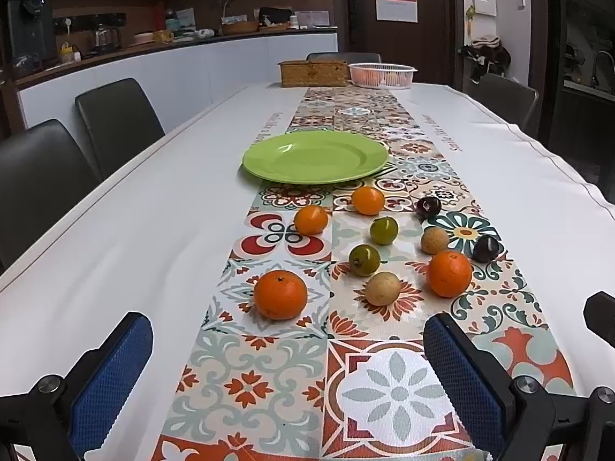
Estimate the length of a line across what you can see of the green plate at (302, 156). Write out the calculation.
Actual span ≈ 21.7 cm
Edges: (243, 157), (387, 157)
Span in pixels = 387 - 243 = 144 px
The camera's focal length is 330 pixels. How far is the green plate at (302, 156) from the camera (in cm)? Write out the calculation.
Depth = focal length * actual span / span in pixels = 330 * 21.7 / 144 = 49.7 cm
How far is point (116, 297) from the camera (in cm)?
27.7
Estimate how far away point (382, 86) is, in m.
1.107
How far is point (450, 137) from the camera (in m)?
0.602
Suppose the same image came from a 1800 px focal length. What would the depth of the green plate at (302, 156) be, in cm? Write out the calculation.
Depth = focal length * actual span / span in pixels = 1800 * 21.7 / 144 = 271.2 cm
